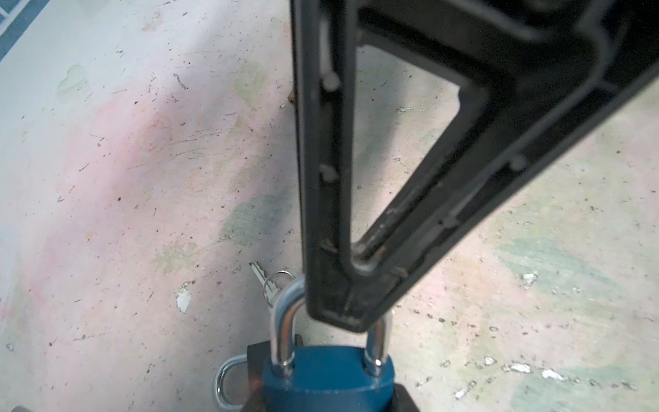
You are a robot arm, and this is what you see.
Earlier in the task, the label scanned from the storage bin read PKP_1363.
what depth is the blue padlock at [327, 409] at
=> 0.081 meters
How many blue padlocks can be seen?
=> Just one
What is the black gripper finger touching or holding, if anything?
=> Its tip appears to be at the shackle of the blue padlock.
does the point at [95, 184] sit closer to the lens than the silver shackle at [282, 329] does
=> no
Which of the point at [203, 79] or the point at [608, 284] is the shorter distance from the camera?
=> the point at [608, 284]
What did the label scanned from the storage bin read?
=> PKP_1363
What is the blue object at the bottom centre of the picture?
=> It is a padlock with a metal shackle.
